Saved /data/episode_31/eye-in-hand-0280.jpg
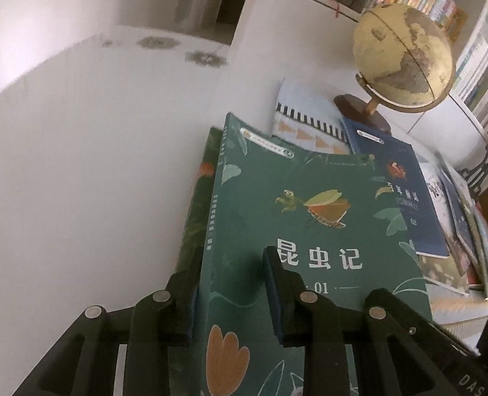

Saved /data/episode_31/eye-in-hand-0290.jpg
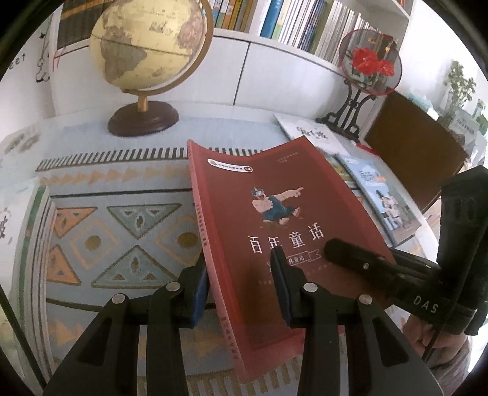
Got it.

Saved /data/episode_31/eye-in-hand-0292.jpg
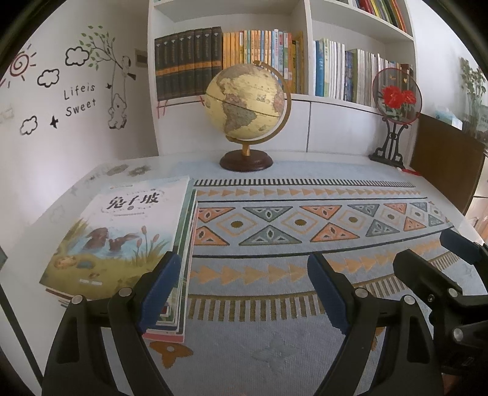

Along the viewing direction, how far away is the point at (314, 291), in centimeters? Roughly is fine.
18 cm

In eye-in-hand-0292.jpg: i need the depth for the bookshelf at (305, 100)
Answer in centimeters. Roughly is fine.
50 cm

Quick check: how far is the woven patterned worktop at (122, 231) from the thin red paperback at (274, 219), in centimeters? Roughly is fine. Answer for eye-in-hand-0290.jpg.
15 cm

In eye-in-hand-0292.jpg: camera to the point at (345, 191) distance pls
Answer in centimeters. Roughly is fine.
37 cm

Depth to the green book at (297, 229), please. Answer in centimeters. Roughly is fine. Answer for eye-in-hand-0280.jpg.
16 cm

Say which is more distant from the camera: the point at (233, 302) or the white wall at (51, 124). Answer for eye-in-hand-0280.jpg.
The white wall at (51, 124)

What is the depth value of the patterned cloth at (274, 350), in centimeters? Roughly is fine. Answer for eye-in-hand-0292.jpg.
13 cm

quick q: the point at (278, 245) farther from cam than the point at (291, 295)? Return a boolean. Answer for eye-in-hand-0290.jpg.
True

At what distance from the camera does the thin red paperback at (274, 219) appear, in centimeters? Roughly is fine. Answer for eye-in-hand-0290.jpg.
18 cm

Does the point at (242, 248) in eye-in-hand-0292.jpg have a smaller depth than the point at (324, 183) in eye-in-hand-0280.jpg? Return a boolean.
False

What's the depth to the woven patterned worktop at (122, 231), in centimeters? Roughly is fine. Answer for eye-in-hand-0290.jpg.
16 cm

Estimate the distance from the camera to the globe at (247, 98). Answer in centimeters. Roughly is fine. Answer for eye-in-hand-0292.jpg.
33 cm

